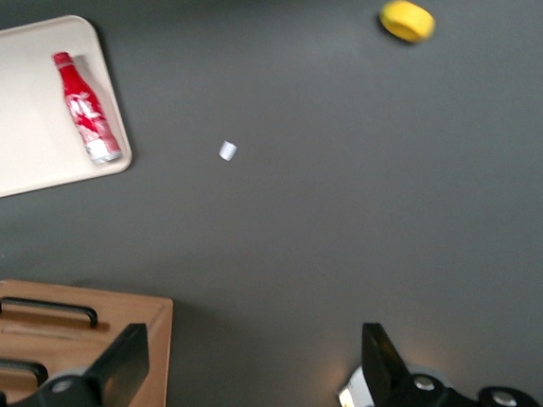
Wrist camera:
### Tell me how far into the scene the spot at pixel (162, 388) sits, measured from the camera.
0.726 meters

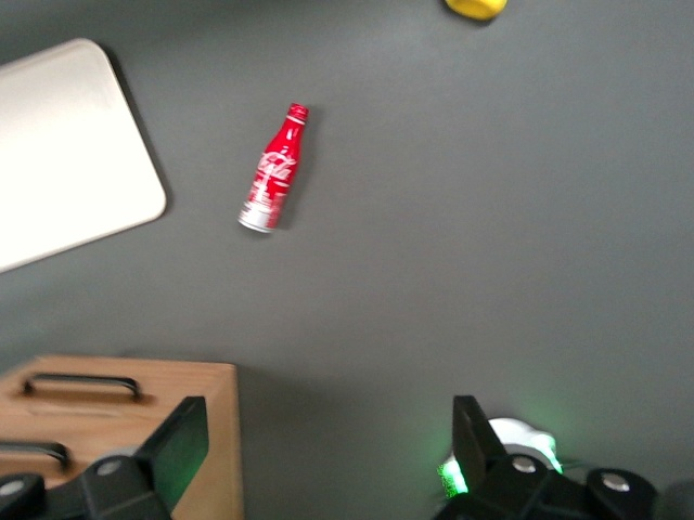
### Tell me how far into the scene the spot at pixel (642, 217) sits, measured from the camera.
0.631 meters

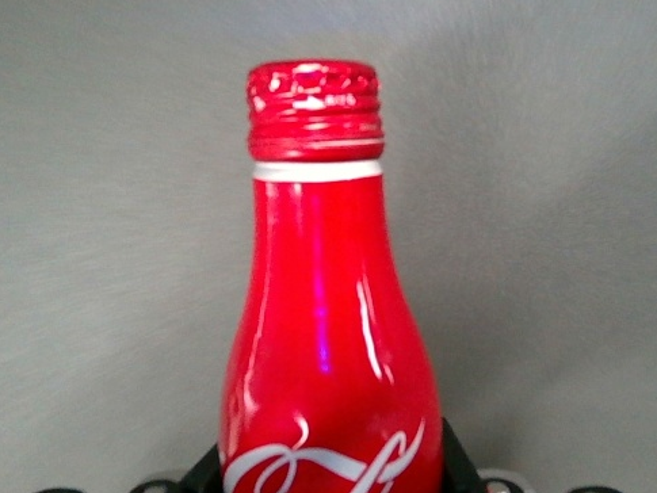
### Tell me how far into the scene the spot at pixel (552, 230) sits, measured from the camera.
0.163 meters

